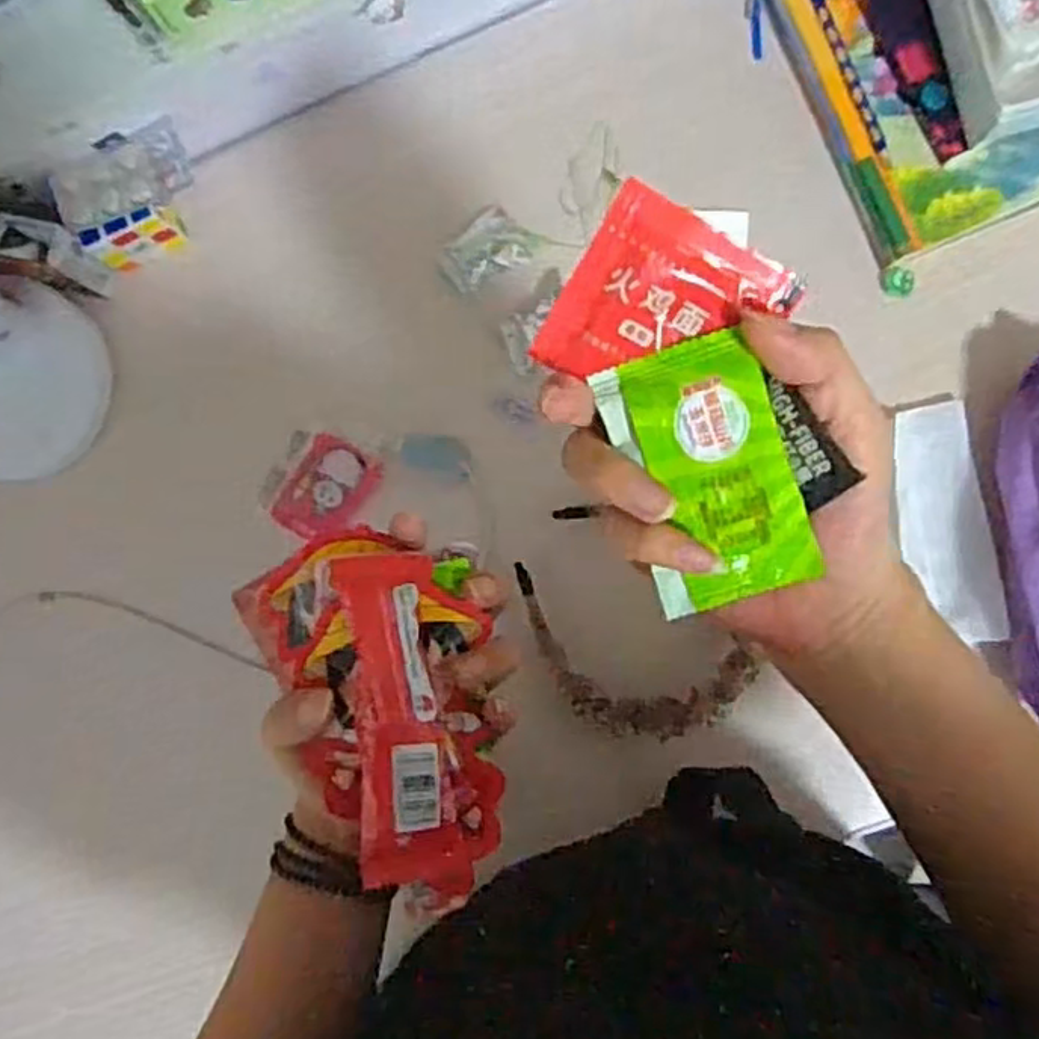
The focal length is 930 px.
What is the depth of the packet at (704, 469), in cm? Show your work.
Opposite edges: (669, 348), (752, 598)
Actual size: about 8.6 cm
Apparent size = sqrt((752 - 669)^2 + (598 - 348)^2) = 263 px
Depth = focal length * actual size / apparent size = 930 * 8.6 / 263 = 30.4 cm
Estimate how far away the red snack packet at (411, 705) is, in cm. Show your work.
Opposite edges: (390, 552), (420, 891)
Actual size: about 12.8 cm
Apparent size = sqrt((420 - 390)^2 + (891 - 552)^2) = 340 px
Depth = focal length * actual size / apparent size = 930 * 12.8 / 340 = 35.0 cm
